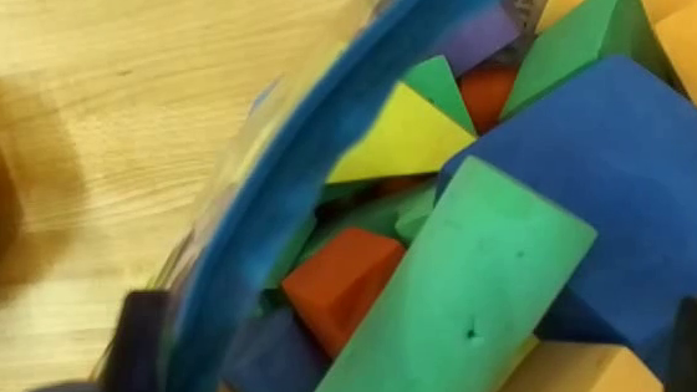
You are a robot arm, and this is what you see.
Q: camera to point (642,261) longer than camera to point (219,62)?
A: nope
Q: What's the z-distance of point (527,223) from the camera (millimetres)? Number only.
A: 219
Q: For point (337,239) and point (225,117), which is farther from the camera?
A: point (225,117)
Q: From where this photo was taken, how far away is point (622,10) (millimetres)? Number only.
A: 293
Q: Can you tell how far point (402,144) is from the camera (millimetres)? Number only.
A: 320
